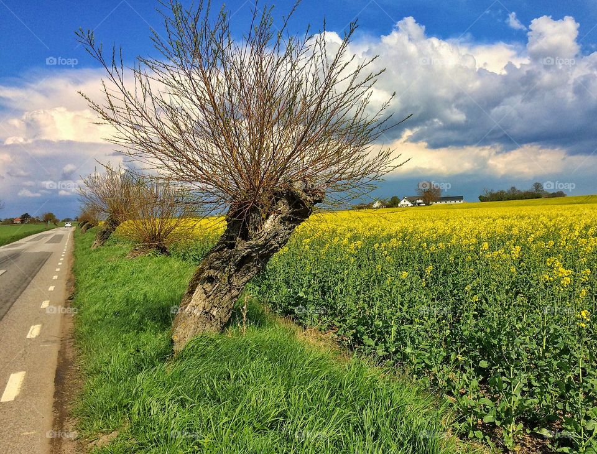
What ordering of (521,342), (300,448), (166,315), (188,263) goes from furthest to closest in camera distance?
(188,263) > (166,315) > (521,342) > (300,448)

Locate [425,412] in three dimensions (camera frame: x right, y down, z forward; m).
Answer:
(1.17, 1.71, 3.57)

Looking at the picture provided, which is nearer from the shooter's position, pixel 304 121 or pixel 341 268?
pixel 304 121

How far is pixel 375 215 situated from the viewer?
565 centimetres

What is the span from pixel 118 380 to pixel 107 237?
21745 millimetres

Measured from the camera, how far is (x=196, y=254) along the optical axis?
14469 millimetres

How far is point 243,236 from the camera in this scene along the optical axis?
5238mm

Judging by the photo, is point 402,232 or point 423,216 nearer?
point 402,232

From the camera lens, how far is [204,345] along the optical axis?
4.92 m

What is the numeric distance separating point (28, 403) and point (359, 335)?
13.1ft

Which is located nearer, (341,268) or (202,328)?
(202,328)

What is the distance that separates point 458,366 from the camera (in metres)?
4.91

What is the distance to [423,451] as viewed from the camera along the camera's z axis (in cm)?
291

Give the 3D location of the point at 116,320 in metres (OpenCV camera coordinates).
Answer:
(-3.09, 1.59, 6.58)

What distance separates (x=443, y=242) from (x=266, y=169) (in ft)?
23.9

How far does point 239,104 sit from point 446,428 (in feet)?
12.8

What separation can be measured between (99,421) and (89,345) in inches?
87.9

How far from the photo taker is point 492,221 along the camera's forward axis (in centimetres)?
1967

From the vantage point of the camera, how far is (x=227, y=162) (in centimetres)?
449

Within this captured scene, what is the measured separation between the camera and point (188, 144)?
4430 mm

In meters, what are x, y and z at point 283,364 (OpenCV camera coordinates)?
(-0.17, 1.50, 4.23)

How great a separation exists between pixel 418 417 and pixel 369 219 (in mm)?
17528

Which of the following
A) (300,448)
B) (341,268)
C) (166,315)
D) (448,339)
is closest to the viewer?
(300,448)
